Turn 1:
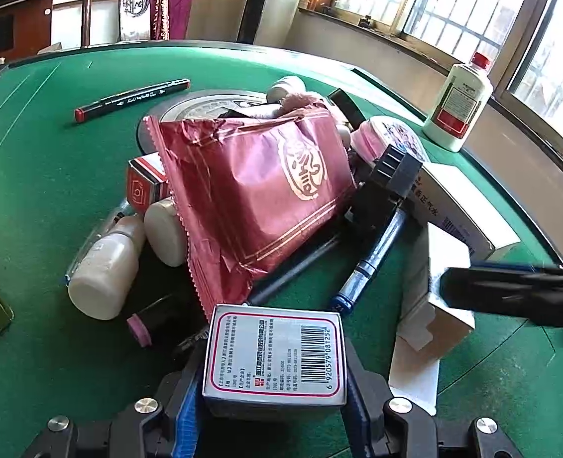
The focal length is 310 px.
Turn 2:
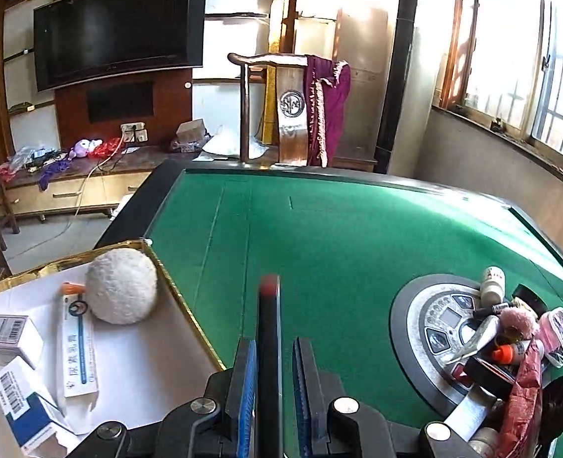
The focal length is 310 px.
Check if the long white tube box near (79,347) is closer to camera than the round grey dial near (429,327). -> yes
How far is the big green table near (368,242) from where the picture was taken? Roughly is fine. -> 414 mm
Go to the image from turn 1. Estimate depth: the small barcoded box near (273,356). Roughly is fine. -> 90 mm
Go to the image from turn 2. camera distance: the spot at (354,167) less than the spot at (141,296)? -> no
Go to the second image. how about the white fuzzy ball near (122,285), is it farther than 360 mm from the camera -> no
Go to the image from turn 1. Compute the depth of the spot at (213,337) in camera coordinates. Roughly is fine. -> 93 mm
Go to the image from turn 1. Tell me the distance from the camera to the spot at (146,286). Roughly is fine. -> 139 mm
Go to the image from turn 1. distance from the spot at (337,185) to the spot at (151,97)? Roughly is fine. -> 238 mm
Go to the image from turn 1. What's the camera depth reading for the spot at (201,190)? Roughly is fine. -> 109 mm
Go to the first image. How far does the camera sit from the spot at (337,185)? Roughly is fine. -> 182 mm
